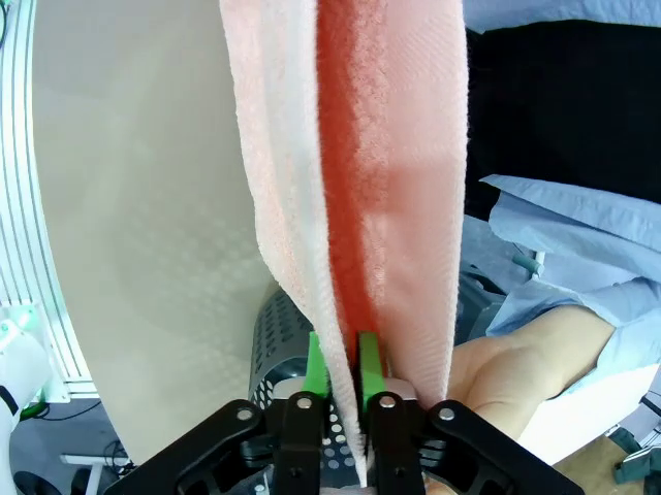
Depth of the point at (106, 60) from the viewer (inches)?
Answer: 14.7 in
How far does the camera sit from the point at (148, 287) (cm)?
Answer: 47.9 cm
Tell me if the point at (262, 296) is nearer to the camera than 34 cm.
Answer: no
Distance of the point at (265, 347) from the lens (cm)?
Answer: 39.8 cm
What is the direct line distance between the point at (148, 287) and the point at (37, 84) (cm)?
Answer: 33.4 cm
